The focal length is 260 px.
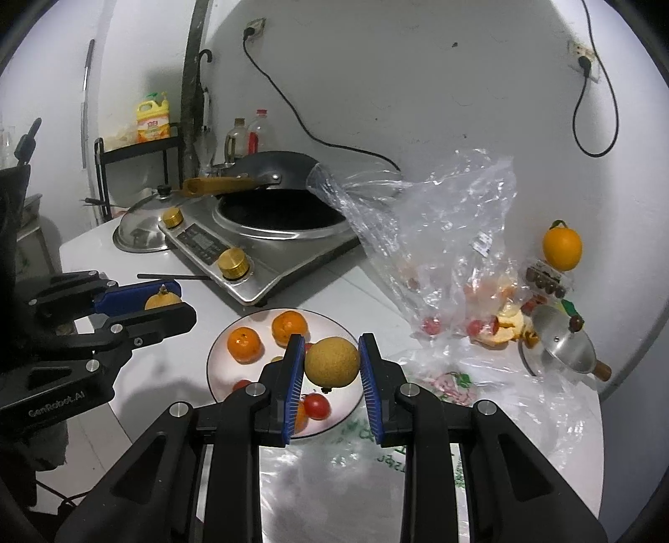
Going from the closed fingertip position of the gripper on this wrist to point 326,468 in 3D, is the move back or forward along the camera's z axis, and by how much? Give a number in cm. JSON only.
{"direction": "forward", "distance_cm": 6.6}

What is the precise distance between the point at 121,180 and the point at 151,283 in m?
1.134

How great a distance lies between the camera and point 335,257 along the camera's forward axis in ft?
1.627

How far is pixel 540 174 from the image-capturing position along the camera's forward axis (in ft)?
1.341

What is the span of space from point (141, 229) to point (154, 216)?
46 mm

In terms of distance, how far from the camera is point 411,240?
13.45 inches

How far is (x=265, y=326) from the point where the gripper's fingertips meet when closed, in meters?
0.216

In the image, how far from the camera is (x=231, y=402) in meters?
0.071

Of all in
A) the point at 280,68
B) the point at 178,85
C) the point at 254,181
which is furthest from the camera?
the point at 178,85

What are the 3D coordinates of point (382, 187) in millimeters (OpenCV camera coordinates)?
(104, -171, 485)

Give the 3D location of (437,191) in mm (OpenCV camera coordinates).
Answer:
(138, -106, 302)

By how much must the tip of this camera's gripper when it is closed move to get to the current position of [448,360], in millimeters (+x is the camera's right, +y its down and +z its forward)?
(138, 67, 141)

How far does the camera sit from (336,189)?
45.0 centimetres

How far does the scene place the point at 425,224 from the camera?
320 millimetres

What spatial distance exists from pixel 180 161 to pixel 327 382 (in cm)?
111.8

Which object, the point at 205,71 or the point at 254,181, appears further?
the point at 205,71

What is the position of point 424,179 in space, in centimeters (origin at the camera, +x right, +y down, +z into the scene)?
(23.1, -23.1, 57.7)

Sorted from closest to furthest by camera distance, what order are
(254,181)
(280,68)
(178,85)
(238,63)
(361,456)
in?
(361,456), (254,181), (280,68), (238,63), (178,85)

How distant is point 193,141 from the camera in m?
0.864

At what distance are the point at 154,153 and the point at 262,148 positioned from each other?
652mm

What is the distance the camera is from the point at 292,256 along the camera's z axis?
14.00 inches

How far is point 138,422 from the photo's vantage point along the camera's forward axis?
0.614ft

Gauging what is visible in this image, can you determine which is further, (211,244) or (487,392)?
(211,244)

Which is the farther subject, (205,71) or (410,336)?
(205,71)

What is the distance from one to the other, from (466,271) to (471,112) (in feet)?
1.310

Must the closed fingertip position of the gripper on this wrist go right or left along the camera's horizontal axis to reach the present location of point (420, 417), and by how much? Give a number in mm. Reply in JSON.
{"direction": "right", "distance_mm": 26}

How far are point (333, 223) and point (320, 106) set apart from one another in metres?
0.435
